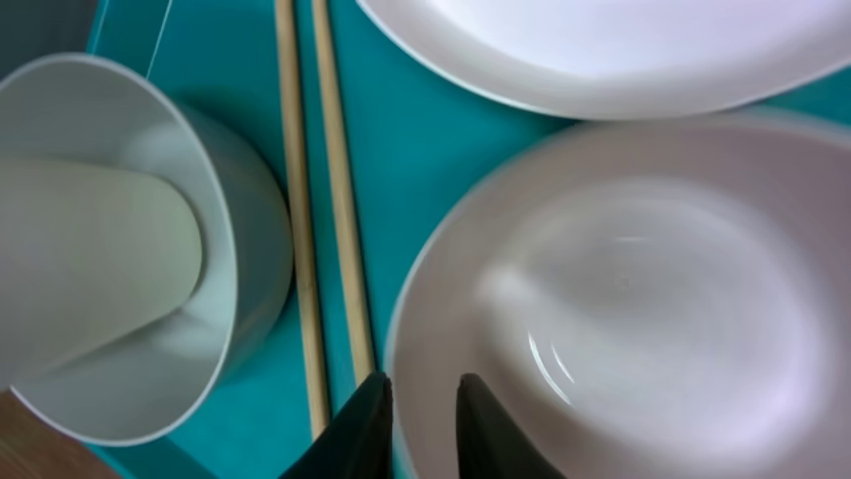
1. Suppose the white cup at column 99, row 226 gets bumped rightward in the photo. Does that move it toward the centre?
yes
2. To back off from the white cup at column 99, row 226, should the gripper head right or left in the camera's view?
right
3. If someone looks at a mirrored copy of this photo, which side, right or left, should they search for the white plate at column 580, row 59?
left
